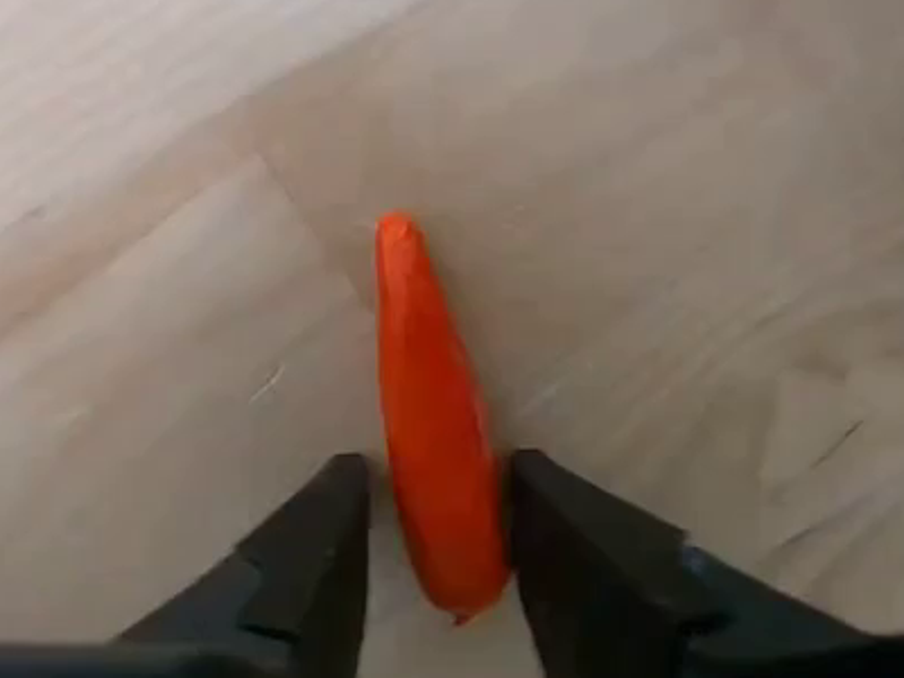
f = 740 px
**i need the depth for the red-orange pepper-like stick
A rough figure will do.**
~0.09 metres

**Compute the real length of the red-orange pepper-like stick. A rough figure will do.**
~0.05 metres

